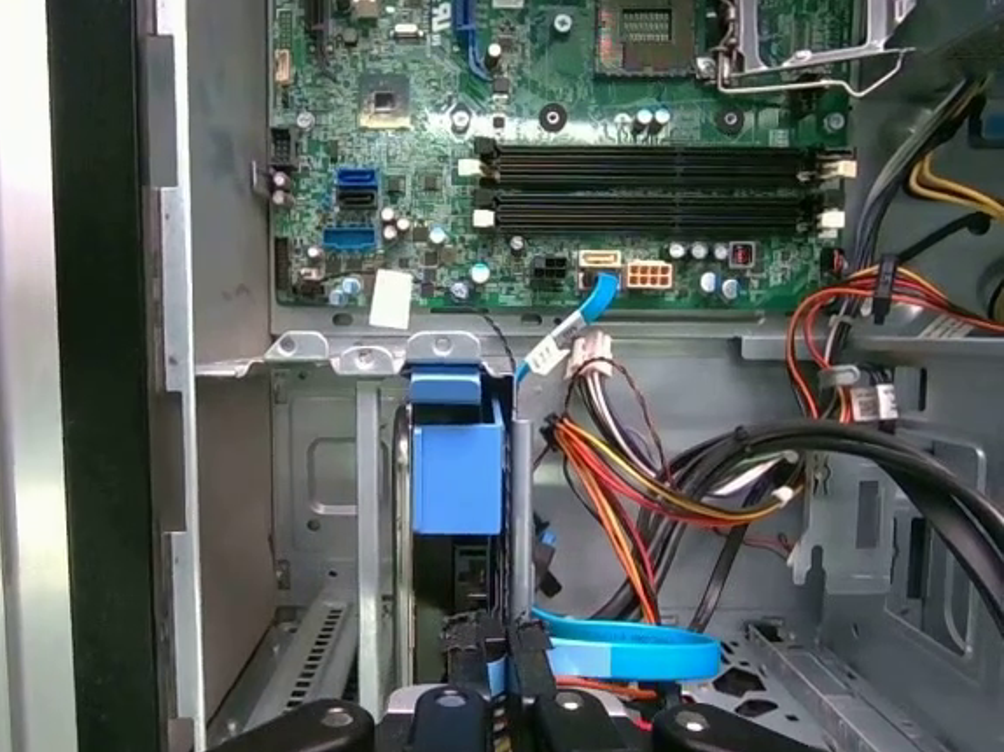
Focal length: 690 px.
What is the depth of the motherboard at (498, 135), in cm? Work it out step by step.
Real size ≈ 24.6 cm
Edges: (272, 134), (849, 138)
Apparent size = √((849 - 272)² + (138 - 134)²) = 577 px
Distance = focal length · real size / apparent size = 690 · 24.6 / 577 = 29.4 cm
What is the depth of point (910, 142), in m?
0.28
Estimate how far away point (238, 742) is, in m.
0.10
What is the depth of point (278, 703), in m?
0.23
